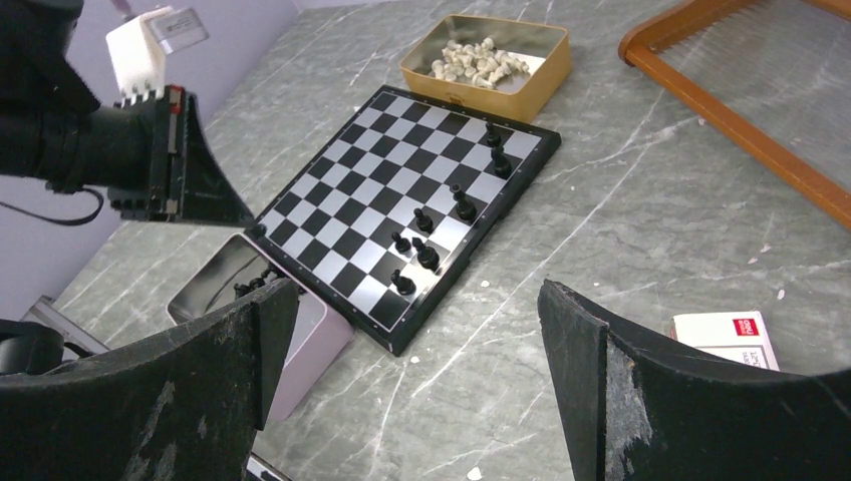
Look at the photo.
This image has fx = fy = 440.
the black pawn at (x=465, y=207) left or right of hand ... right
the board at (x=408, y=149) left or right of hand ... left
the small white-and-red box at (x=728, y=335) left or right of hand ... right
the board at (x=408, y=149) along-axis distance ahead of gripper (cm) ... 33.5
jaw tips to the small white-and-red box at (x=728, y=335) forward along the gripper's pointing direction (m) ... 0.054
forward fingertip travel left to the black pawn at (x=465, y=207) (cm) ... 22.0
